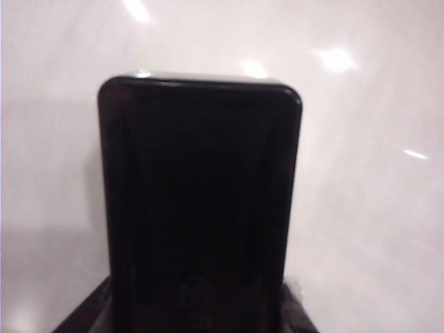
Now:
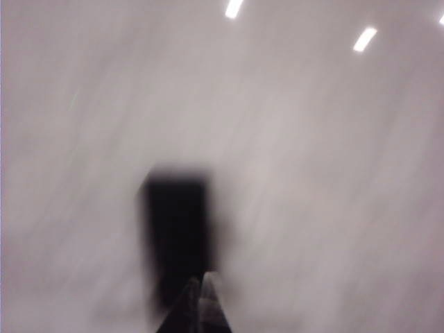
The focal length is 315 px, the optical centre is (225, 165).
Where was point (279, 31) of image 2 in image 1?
out of view
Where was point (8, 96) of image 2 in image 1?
out of view
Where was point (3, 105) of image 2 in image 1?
out of view
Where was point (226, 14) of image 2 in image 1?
out of view
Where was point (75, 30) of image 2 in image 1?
out of view
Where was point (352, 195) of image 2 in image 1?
[376, 220]
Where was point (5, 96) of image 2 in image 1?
out of view
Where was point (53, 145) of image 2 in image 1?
out of view
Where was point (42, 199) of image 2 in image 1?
out of view
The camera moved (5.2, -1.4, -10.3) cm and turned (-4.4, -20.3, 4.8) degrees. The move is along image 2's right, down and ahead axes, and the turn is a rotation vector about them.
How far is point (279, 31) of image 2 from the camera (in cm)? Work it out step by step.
Same point in image 1: out of view, so can't triangulate
Estimated depth ≈ 23.1 cm
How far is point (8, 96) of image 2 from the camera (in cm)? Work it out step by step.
Same point in image 1: out of view, so can't triangulate
Estimated depth ≈ 24.8 cm
